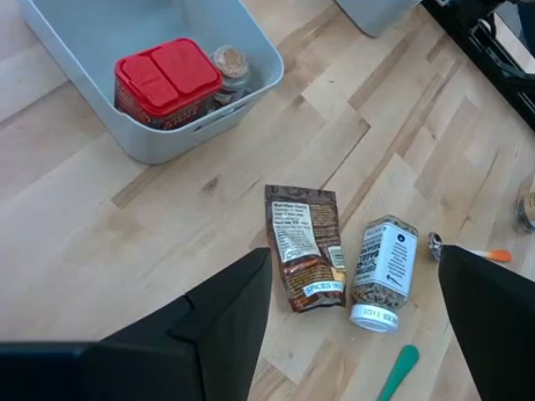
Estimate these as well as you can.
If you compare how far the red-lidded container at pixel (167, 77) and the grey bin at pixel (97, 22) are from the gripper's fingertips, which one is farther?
The grey bin
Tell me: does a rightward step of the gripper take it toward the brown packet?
Nope
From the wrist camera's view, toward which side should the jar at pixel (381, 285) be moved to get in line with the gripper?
Left
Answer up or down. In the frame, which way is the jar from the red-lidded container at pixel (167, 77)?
Down
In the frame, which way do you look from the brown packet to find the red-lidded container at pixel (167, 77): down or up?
Up
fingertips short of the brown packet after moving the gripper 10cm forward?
Yep
